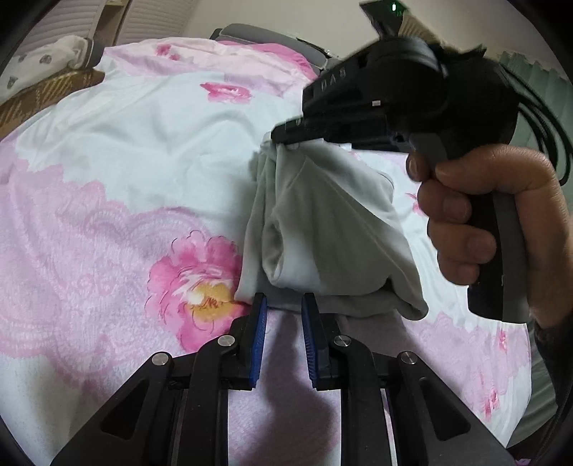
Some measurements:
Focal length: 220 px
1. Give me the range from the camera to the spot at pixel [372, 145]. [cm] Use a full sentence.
From the lens, the spot at pixel [372, 145] is about 15.1 cm away.
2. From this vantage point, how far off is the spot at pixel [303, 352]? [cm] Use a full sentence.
The spot at pixel [303, 352] appears at a camera distance of 11.2 cm.
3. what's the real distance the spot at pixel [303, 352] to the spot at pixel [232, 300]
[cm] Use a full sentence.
The segment joining the spot at pixel [303, 352] and the spot at pixel [232, 300] has a length of 5.0 cm.
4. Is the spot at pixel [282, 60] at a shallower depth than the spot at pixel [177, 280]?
no
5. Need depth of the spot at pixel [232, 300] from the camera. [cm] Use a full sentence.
The spot at pixel [232, 300] is at a depth of 12.2 cm.
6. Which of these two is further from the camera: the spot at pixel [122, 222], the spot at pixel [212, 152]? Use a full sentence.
Comparing how far the spot at pixel [122, 222] and the spot at pixel [212, 152] are from the camera, the farther is the spot at pixel [212, 152].
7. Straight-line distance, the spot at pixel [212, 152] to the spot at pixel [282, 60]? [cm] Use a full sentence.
The real-world distance between the spot at pixel [212, 152] and the spot at pixel [282, 60] is approximately 90.5 cm.
